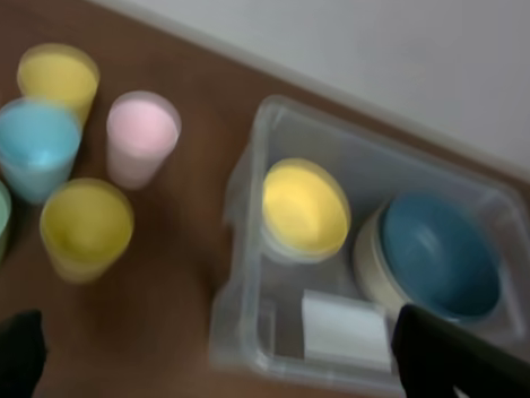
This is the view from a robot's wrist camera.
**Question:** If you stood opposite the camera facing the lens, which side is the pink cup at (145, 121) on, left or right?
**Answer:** Right.

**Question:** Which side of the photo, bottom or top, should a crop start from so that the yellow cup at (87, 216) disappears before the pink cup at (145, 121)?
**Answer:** Bottom.

